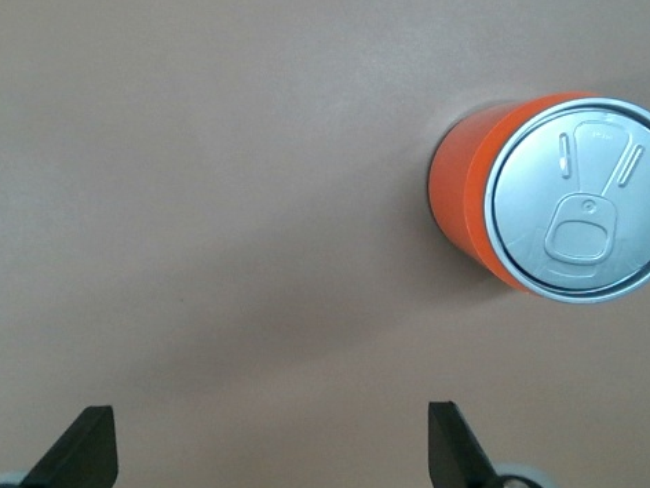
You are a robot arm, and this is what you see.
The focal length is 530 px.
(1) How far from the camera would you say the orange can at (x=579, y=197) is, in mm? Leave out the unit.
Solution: 427
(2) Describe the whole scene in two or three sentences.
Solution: The view looks down on a plain, greyish-beige surface with a soft shadow across it. An unopened orange can with a silver top is at the upper right, partly cut off by the edge of the photo. Two black gripper fingers reach in from the bottom.
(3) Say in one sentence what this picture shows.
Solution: An orange can with a silver pull-tab lid stands on a plain surface, with two dark gripper fingers at the bottom edge.
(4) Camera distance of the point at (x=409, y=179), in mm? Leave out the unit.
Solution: 624
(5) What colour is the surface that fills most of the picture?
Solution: It is a greyish beige.
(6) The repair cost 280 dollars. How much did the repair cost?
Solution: 280 dollars
